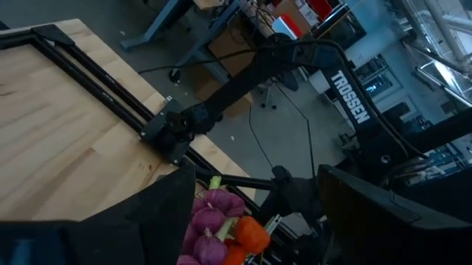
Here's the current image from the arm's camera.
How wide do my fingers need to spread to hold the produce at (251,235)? 7 cm
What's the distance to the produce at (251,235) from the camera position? 47 cm
